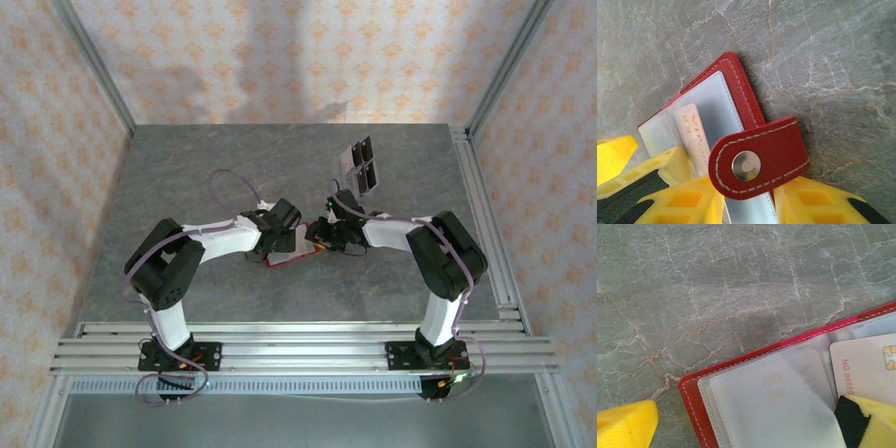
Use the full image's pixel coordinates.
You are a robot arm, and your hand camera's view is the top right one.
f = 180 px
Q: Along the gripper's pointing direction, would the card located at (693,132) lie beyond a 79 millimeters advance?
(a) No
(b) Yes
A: (a)
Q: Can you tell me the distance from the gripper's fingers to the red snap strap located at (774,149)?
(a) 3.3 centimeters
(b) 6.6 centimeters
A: (a)
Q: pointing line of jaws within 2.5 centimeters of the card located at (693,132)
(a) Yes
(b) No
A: (b)
